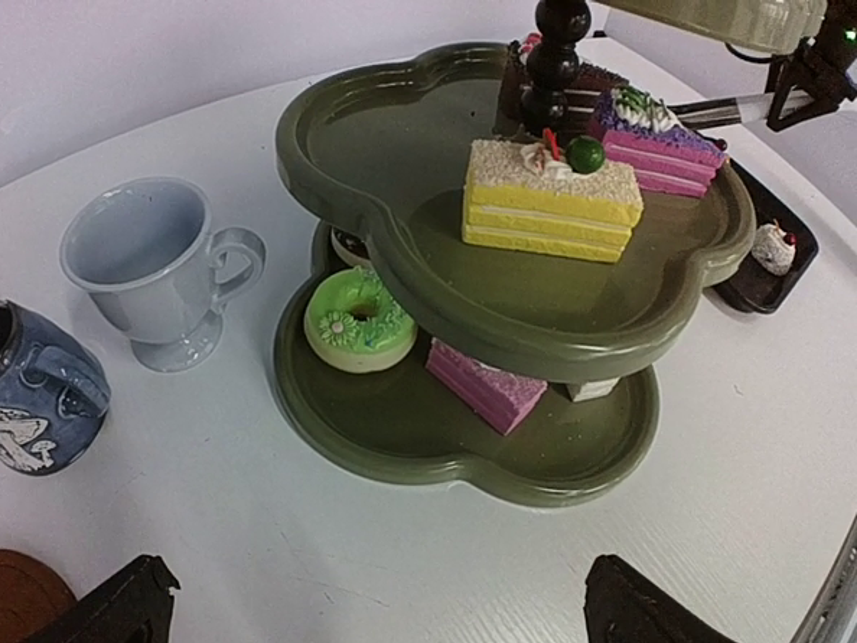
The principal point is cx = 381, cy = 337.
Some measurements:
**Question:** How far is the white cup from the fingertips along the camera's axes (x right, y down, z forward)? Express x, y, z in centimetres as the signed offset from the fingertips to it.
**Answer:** (-14.5, -10.8, 18.2)

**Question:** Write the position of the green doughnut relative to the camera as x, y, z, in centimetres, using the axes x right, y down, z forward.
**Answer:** (-1.2, -0.4, 27.7)

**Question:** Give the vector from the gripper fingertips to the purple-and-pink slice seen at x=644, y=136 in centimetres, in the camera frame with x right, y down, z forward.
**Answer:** (12.2, -14.6, 9.9)

